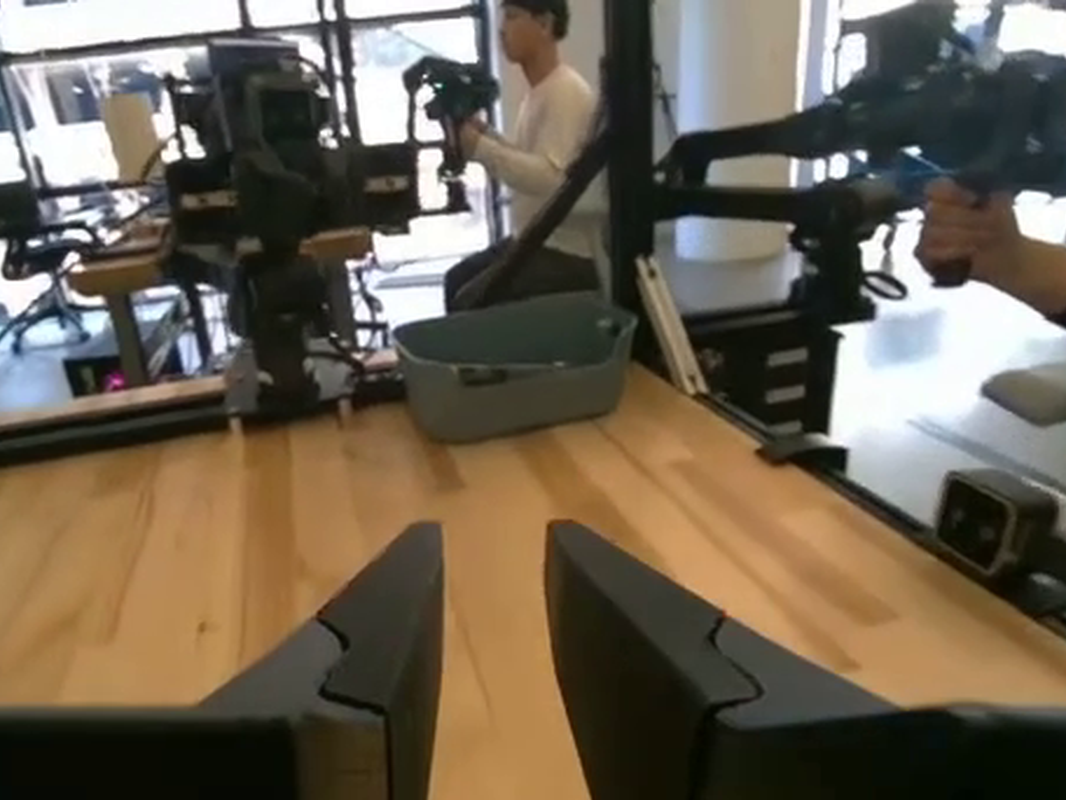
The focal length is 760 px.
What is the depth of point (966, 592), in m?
0.40
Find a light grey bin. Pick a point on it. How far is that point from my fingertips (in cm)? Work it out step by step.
Where the fingertips would meet: at (498, 560), depth ≈ 11.0 cm
Light grey bin: at (478, 375), depth ≈ 67.2 cm
Forward = object depth - fingertip depth = 67.2 - 11.0 = 56.2 cm
Right of the fingertips ≈ 3.4 cm
Down from the fingertips ≈ -6.6 cm
Distance = sqrt(forward^2 + right^2 + down^2) = sqrt(56.2^2 + 3.4^2 + (-6.6)^2) = 56.7 cm
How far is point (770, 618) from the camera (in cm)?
39.9
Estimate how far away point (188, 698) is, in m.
0.40
